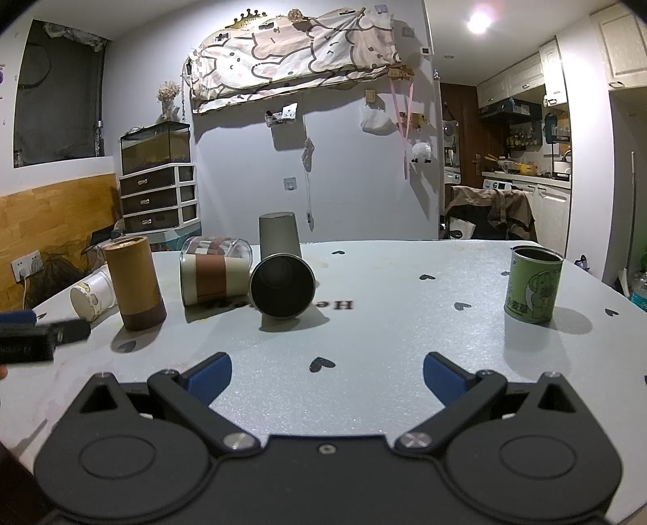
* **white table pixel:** (404, 323)
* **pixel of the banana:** not in the image
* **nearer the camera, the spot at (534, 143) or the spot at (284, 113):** the spot at (284, 113)
